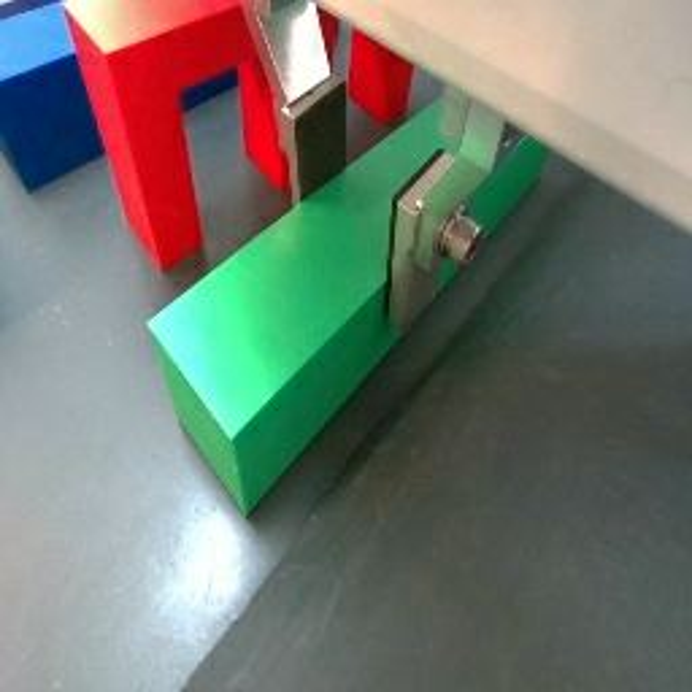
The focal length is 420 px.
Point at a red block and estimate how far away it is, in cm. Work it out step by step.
Pixel: (379, 79)
Opposite edges: (349, 75), (408, 80)
Span in pixels = sqrt((408 - 349)^2 + (80 - 75)^2) = 59 px
Real span ≈ 3.3 cm
Depth = focal length * real span / span in pixels = 420 * 3.3 / 59 = 23.5 cm
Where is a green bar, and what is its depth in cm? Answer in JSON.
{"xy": [268, 347], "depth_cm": 11.9}
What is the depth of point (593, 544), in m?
0.075
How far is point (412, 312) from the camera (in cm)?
13.6
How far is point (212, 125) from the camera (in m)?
0.222
